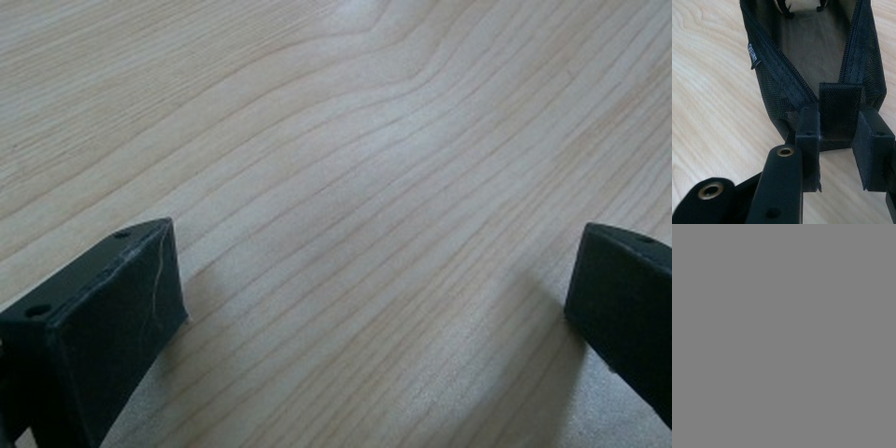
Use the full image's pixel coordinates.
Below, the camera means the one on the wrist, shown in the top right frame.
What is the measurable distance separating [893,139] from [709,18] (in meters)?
0.298

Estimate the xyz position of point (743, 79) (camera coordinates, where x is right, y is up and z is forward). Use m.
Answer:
(-0.040, 0.033, 0.215)

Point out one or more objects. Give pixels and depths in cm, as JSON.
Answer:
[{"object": "pouch", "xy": [773, 78], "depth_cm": 11.4}]

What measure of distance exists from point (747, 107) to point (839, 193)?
11.0cm

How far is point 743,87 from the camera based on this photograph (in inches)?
8.23

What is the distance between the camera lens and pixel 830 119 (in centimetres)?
9.1

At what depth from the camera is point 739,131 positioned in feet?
0.592

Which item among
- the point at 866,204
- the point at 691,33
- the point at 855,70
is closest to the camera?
the point at 855,70

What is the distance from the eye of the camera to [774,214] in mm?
50

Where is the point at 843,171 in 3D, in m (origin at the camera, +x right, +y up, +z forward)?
(0.043, -0.043, 0.143)

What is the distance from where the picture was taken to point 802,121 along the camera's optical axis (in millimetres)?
85

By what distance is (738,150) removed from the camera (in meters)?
0.171

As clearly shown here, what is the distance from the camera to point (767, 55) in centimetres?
11.6

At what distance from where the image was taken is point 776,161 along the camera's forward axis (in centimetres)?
6.8

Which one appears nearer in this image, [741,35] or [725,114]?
[725,114]

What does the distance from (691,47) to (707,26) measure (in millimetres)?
41

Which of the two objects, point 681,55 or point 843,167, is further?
point 681,55
